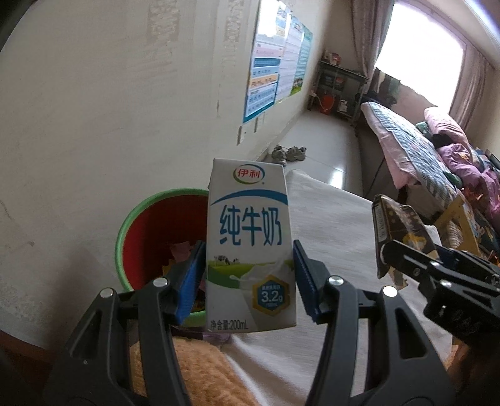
For a two-finger grasp, how wide is the milk carton at (250, 247)? Round it.
Approx. 5 cm.
Compare the depth of the bin at (149, 230) and the milk carton at (250, 247). Which is farther?
The bin.
